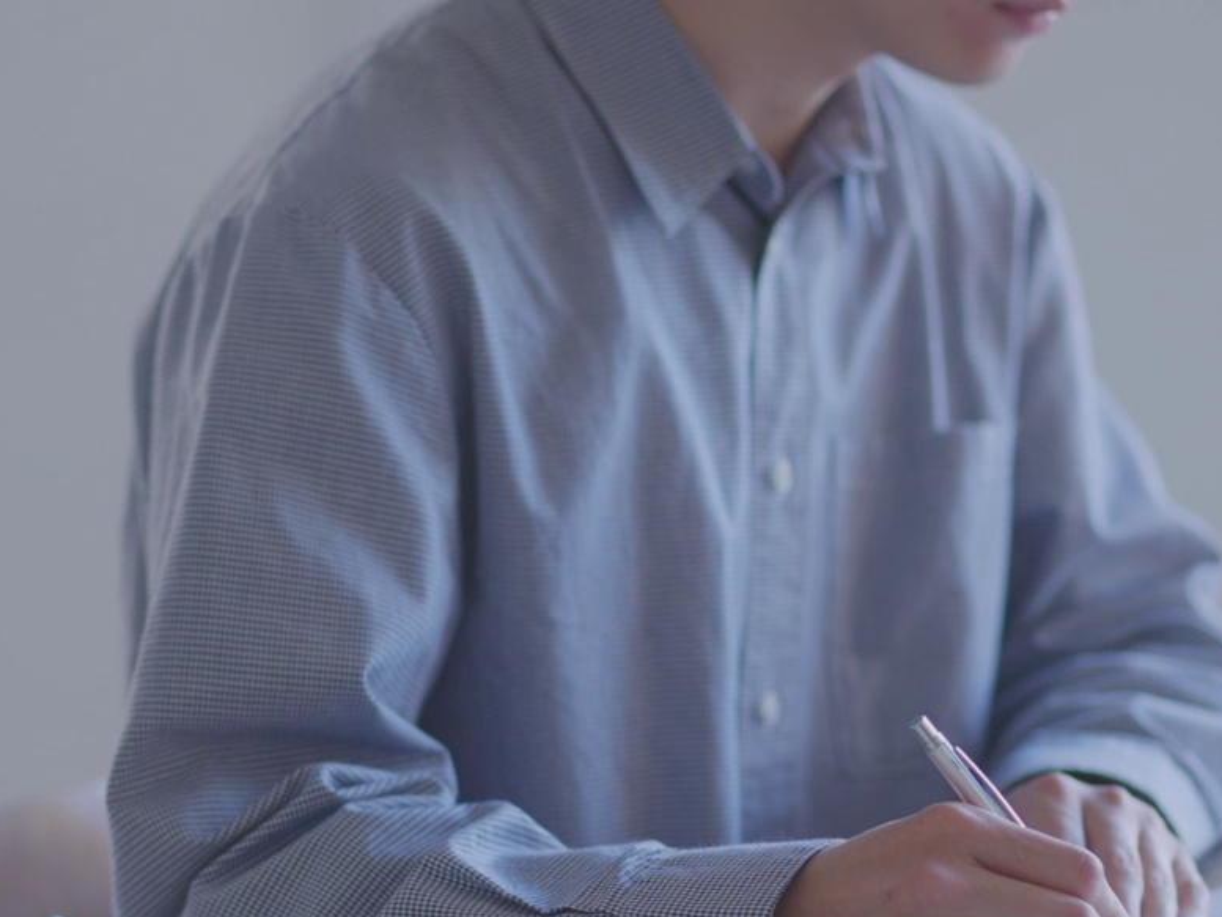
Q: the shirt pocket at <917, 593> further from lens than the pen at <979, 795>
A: yes
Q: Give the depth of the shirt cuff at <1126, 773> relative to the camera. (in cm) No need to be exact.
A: 113 cm
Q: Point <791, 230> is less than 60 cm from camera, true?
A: no
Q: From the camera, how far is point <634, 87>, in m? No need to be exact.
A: 1.17 m
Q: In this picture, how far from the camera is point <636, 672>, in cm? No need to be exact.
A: 116 cm
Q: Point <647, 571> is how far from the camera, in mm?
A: 1155 mm
